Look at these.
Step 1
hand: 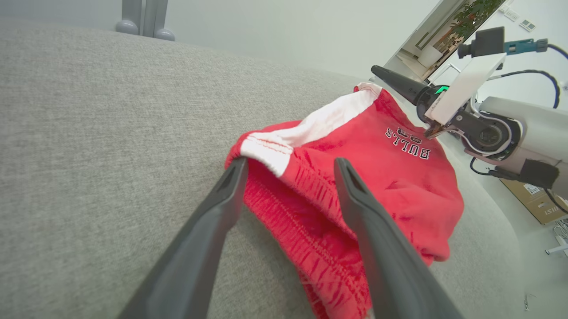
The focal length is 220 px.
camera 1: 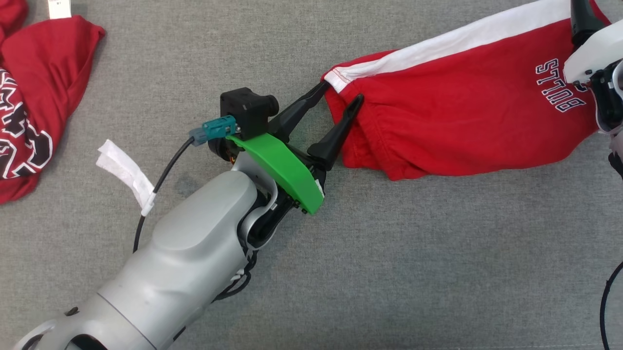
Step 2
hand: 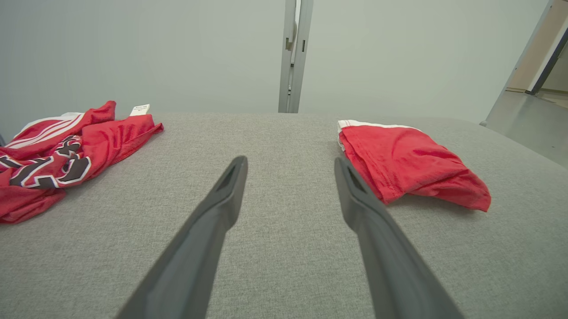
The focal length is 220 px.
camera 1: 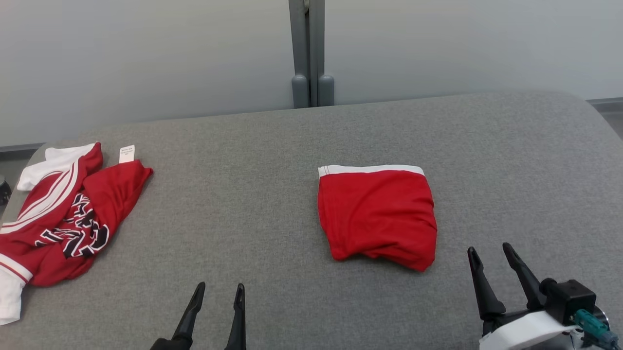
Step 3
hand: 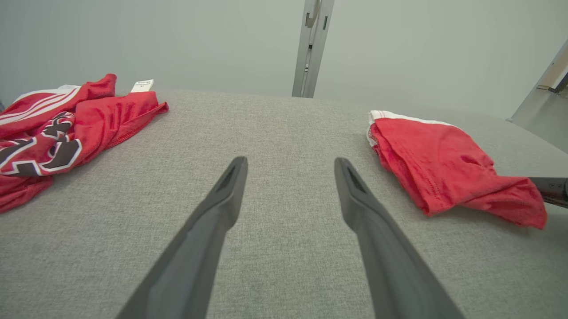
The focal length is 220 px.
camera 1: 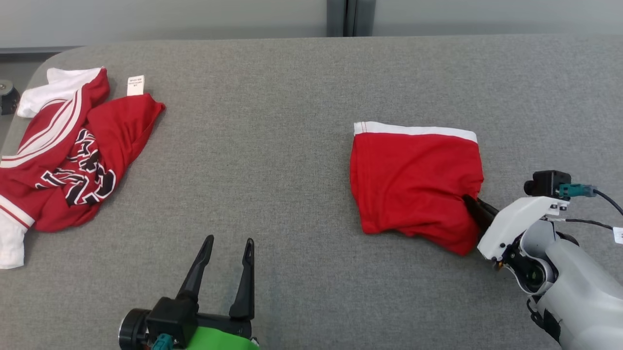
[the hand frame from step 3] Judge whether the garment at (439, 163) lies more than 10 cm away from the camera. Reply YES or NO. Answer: YES
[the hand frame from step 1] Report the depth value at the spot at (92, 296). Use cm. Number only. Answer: 7.7
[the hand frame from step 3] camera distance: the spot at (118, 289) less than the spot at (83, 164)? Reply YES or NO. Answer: YES
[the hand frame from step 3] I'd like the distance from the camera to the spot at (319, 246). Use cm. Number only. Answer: 18.4
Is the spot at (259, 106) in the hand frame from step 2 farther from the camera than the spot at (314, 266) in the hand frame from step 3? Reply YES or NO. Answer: YES
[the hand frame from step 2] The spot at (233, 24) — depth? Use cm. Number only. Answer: 64.9
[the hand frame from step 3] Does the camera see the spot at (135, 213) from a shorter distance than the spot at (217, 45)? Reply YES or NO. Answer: YES
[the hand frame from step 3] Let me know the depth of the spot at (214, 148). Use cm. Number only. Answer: 26.5
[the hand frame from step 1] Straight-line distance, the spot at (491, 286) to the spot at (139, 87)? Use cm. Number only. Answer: 39.6
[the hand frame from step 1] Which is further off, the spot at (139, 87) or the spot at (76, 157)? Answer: spot at (139, 87)
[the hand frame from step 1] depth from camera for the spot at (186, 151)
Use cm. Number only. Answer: 13.6
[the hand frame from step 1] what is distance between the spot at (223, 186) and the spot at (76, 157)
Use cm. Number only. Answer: 8.3
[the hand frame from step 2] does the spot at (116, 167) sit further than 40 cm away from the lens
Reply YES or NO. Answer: NO
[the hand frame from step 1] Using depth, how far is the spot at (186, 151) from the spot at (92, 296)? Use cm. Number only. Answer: 8.1
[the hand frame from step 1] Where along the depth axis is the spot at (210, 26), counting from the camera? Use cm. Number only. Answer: 50.3
